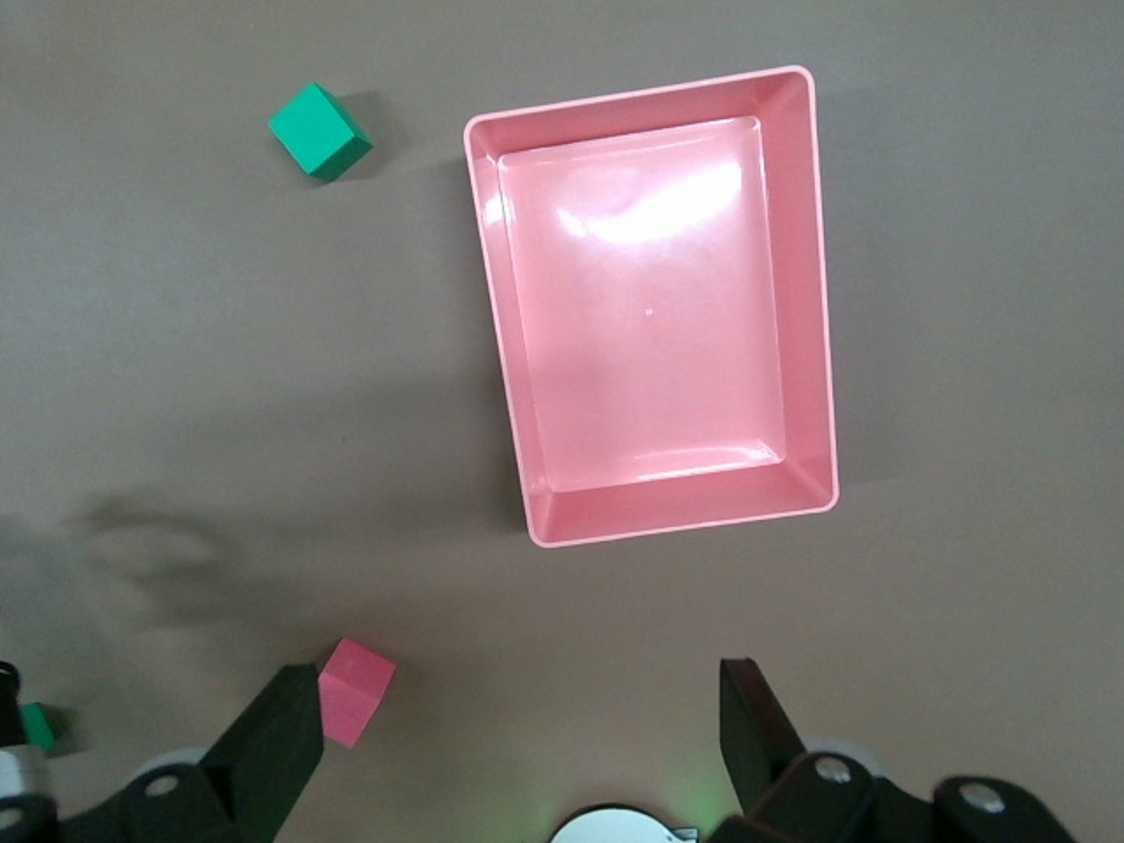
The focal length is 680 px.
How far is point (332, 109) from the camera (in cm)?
50.6
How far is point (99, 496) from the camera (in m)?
0.64
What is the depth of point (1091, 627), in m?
0.65
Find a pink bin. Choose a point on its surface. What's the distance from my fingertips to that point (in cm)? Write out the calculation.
Where the fingertips would meet: pixel (521, 671), depth ≈ 16.4 cm
Pink bin: pixel (650, 218), depth ≈ 57.0 cm
Forward = object depth − fingertip depth = 57.0 − 16.4 = 40.6 cm
Right of the fingertips ≈ 8.2 cm
Down from the fingertips ≈ -23.2 cm
Total distance = √(forward² + right² + down²) = √(40.6² + 8.2² + (-23.2)²) = 47.5 cm
